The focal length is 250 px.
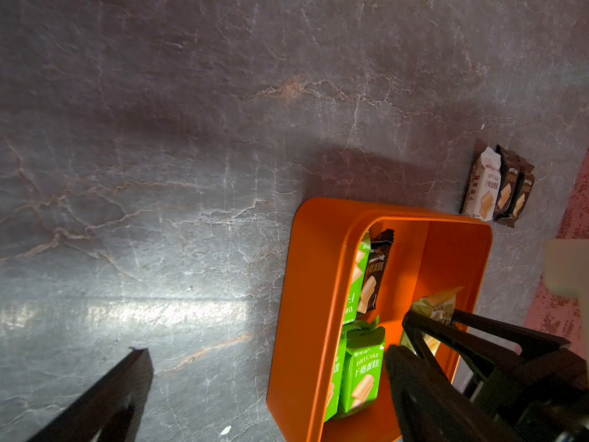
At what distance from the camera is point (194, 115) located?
13.4 cm

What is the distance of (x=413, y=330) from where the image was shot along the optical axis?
224 millimetres

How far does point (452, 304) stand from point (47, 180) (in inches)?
11.95

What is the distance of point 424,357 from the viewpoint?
0.697 feet

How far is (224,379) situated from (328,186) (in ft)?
0.53

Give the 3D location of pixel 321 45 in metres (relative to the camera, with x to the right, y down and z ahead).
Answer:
(0.018, -0.112, 0.172)

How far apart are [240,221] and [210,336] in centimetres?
7.9

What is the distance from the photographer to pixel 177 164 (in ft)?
0.44

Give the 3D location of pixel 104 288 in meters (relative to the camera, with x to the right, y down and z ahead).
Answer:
(-0.104, 0.035, 0.125)

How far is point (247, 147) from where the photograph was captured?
0.16 m

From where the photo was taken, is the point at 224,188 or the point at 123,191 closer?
the point at 123,191

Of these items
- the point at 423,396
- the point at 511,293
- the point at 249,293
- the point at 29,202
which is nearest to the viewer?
the point at 423,396

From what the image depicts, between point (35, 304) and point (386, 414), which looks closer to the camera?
point (35, 304)

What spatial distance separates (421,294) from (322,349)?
19.1 centimetres

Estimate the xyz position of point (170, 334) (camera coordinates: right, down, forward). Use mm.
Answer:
(-80, 68, 152)

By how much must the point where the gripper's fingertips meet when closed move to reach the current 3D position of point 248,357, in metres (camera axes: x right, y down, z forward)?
(-0.027, 0.050, 0.097)

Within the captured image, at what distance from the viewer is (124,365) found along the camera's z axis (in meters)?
0.08

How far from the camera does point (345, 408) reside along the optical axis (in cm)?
22.3

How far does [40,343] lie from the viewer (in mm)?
114

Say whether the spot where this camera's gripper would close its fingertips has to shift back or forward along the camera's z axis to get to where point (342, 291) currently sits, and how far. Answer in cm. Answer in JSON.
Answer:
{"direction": "forward", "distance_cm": 5.4}

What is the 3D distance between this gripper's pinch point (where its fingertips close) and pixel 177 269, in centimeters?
8.4

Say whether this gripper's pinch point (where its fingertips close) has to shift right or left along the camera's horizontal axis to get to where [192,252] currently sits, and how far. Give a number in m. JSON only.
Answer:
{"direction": "left", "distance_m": 0.054}

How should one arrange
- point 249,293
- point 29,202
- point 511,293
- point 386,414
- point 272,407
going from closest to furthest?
point 29,202
point 249,293
point 272,407
point 386,414
point 511,293

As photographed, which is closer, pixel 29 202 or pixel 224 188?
pixel 29 202

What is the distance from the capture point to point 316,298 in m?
0.16

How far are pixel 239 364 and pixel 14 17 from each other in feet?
0.71

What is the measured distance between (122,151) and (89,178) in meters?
0.02
